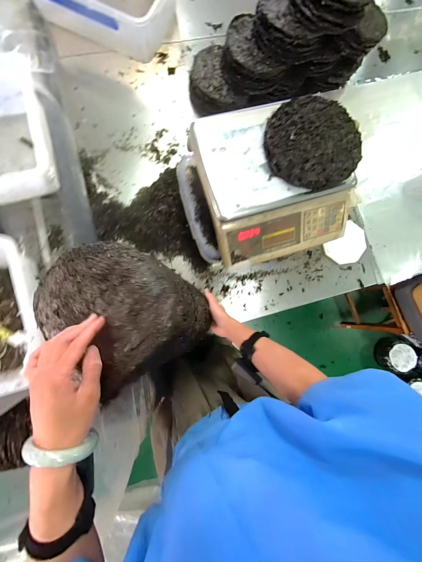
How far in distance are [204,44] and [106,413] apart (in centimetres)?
123.0

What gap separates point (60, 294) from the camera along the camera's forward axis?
0.337 meters

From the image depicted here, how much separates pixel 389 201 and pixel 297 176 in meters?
0.563

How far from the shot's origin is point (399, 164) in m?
0.865

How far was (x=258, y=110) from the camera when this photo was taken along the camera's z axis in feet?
1.741

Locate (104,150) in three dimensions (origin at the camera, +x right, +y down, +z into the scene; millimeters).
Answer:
(-343, -420, 778)

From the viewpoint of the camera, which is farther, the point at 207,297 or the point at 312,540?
the point at 207,297

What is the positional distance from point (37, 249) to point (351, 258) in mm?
892

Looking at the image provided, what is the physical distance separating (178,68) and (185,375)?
1.118 meters

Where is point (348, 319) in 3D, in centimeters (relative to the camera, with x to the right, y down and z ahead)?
(78.2, 22.2, 137.7)

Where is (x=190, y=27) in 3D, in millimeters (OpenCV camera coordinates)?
(-97, -1188, 1134)

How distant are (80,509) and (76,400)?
13.9 cm

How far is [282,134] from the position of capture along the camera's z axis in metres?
0.501

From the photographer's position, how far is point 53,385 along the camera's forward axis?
0.836 feet

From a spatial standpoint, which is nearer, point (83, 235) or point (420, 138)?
point (83, 235)

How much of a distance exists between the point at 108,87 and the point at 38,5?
0.999 ft

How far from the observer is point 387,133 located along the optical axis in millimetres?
879

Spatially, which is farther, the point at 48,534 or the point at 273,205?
the point at 273,205

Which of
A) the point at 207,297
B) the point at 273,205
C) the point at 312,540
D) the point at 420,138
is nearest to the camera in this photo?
the point at 312,540

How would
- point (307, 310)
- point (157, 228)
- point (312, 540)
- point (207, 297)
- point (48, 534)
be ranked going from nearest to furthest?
1. point (312, 540)
2. point (48, 534)
3. point (207, 297)
4. point (157, 228)
5. point (307, 310)

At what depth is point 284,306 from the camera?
0.769 metres

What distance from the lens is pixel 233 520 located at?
228 millimetres

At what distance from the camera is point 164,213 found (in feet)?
2.394
